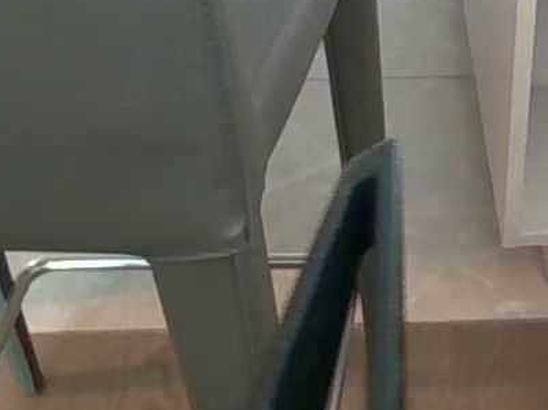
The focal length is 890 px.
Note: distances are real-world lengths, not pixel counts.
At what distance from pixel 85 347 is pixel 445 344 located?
1.335 ft

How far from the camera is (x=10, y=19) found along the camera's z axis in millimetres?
275

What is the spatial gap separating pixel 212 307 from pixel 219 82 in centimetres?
9.5

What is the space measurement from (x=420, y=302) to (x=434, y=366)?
0.105 metres

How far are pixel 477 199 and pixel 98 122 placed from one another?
0.937 m

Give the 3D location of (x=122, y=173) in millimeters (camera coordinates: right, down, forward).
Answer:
(-48, -10, 302)

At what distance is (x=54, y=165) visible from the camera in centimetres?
30.5

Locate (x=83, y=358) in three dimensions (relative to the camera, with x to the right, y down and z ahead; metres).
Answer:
(-0.207, 0.172, 1.034)

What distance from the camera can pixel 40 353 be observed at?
1.046 m

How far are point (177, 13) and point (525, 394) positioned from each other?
0.751 m

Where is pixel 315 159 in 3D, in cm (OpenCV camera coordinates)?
(6.5, -6.6, 129.9)

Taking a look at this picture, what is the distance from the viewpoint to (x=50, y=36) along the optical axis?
0.276m

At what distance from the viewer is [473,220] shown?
1.136 metres

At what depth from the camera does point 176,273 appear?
331mm

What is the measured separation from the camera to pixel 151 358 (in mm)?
1024

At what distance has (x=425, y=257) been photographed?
109.4 centimetres

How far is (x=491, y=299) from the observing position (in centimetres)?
101.1
